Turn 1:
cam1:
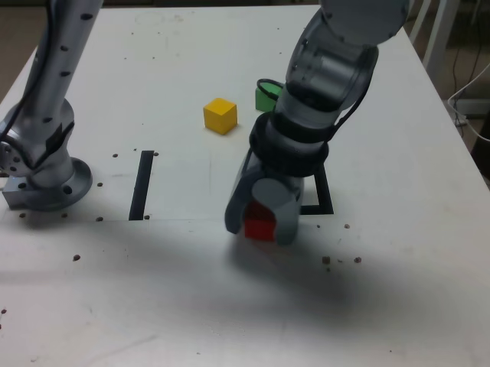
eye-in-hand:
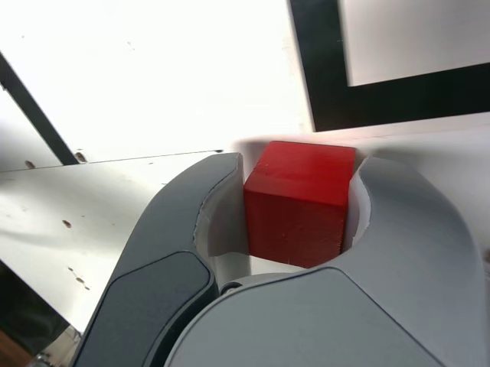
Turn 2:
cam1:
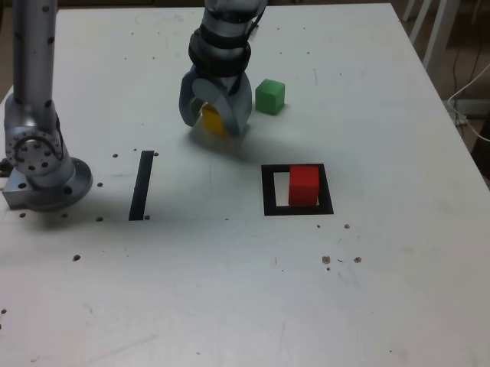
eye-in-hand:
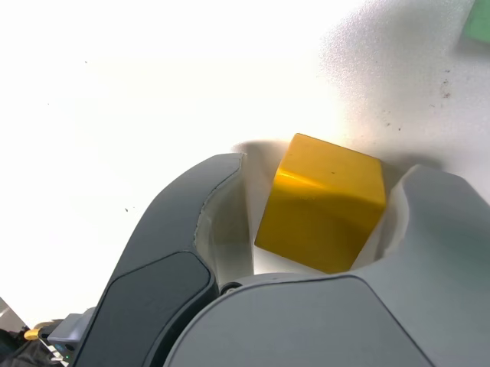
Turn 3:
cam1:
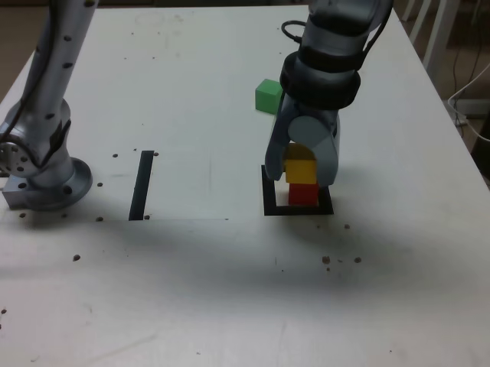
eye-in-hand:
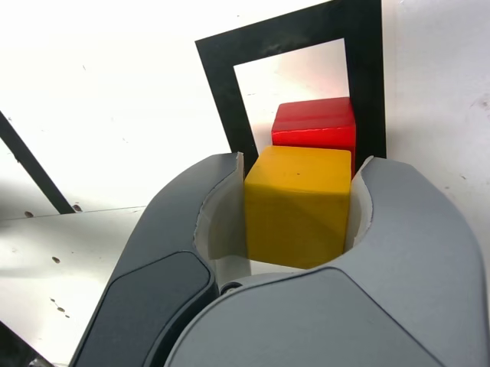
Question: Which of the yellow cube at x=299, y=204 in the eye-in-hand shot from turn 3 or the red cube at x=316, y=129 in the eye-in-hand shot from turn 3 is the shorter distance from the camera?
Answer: the yellow cube

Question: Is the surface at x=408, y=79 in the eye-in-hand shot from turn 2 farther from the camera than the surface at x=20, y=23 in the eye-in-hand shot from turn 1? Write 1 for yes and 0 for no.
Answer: 0

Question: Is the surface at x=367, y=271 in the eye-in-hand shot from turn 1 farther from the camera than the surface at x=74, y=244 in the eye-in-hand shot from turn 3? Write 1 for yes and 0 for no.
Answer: 0

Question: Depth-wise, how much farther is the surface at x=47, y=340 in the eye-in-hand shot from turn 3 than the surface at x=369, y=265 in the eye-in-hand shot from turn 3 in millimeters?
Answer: 421mm

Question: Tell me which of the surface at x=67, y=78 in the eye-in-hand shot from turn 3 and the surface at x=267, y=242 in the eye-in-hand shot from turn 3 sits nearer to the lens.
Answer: the surface at x=267, y=242 in the eye-in-hand shot from turn 3

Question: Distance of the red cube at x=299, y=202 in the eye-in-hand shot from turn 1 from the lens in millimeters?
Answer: 111mm

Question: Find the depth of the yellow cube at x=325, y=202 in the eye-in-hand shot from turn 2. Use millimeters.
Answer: 107mm

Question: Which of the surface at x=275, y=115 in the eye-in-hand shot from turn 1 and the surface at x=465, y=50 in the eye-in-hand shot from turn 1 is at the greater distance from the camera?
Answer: the surface at x=275, y=115 in the eye-in-hand shot from turn 1

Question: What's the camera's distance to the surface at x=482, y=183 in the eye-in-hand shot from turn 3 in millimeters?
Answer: 182mm

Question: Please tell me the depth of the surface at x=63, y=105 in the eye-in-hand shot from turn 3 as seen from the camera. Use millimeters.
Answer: 213mm

